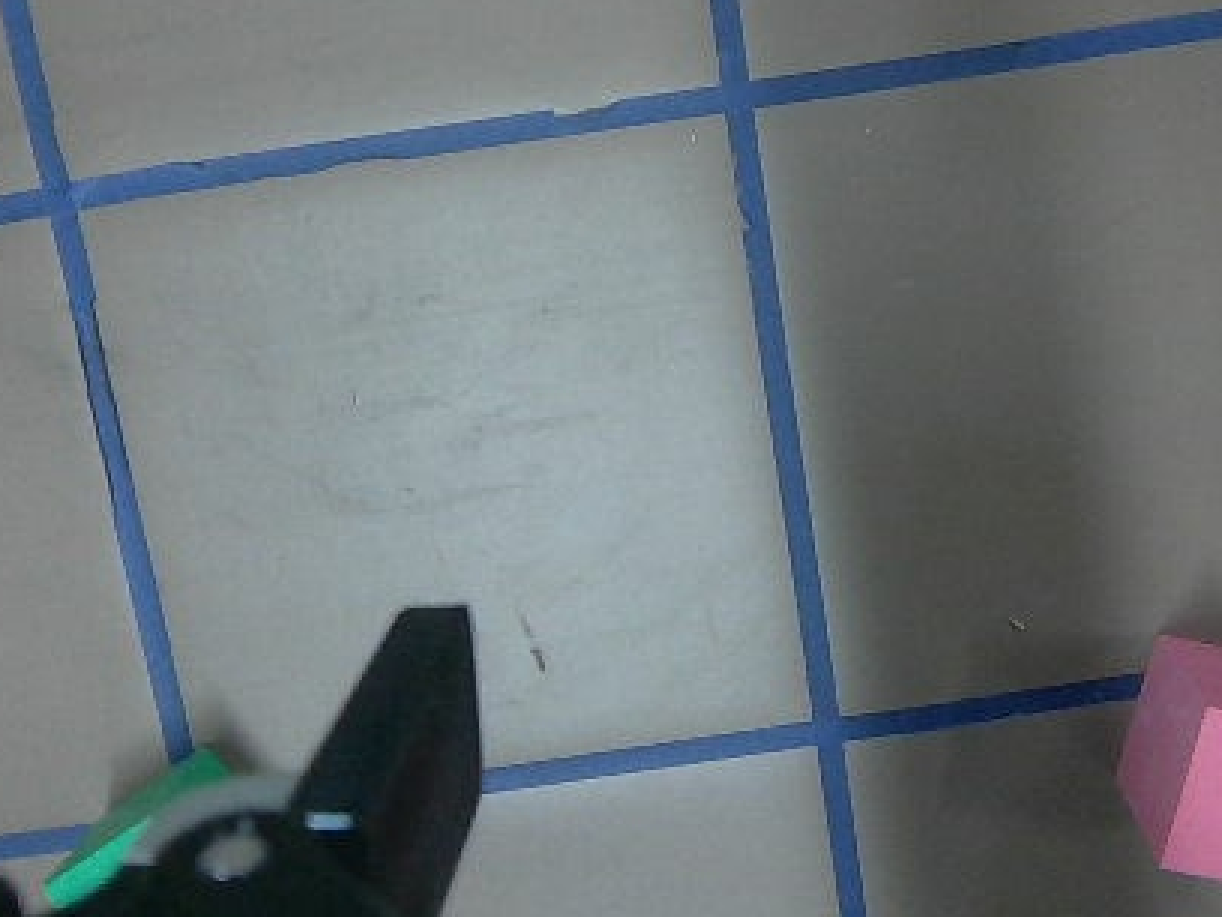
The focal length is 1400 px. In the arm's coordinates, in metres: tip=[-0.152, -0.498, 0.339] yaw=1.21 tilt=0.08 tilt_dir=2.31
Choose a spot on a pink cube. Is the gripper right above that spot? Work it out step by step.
Pink cube: at (1220, 753)
Going straight down, the gripper lands at: (814, 273)
Error right in the picture ≈ 0.131 m
Error up in the picture ≈ -0.156 m
Picture right, in the arm's axes = (cos(yaw), sin(yaw)) = (cos(1.21), sin(1.21)) = (0.353, 0.936)
Picture up, in the arm's axes = (-sin(yaw), cos(yaw)) = (-0.936, 0.353)
Move = error right × picture right + error up × picture up = 0.131 × (0.353, 0.936) + (-0.156) × (-0.936, 0.353) = (0.192, 0.068) m
Target = tip + move = (-0.152, -0.498) + (0.192, 0.068) = (0.040, -0.430) m
Distance to move = √(0.192² + 0.068²) = 0.204 m
Lined up (within 0.02 m)? 0.204 ≥ 0.02, so no
